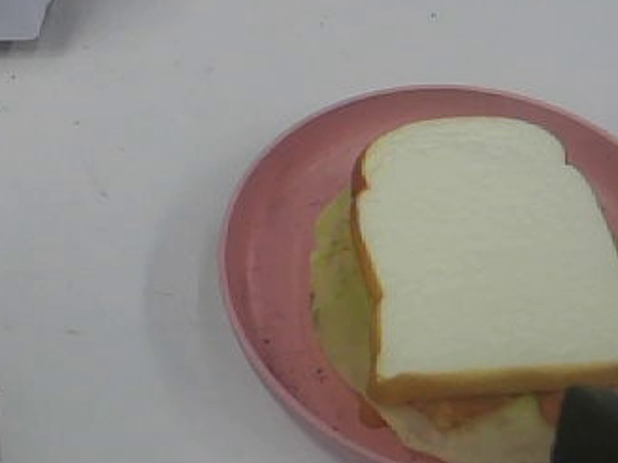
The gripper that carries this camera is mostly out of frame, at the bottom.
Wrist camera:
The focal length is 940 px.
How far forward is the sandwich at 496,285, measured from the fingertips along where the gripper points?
0.231 m
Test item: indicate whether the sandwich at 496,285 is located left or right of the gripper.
right
